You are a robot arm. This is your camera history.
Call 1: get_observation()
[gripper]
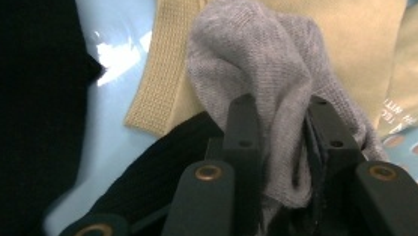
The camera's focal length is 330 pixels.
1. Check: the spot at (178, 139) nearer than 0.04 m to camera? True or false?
false
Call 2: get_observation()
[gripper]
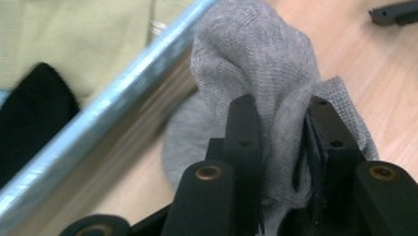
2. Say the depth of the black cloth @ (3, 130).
0.183 m
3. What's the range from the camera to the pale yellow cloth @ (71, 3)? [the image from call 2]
0.200 m
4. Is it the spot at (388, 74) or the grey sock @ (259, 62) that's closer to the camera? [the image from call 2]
the grey sock @ (259, 62)
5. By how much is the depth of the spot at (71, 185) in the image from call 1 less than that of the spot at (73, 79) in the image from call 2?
0.073 m
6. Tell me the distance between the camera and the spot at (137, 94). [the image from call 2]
0.196 m
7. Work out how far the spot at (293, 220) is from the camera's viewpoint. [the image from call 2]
0.096 m
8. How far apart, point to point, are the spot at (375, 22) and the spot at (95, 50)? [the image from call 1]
0.111 m
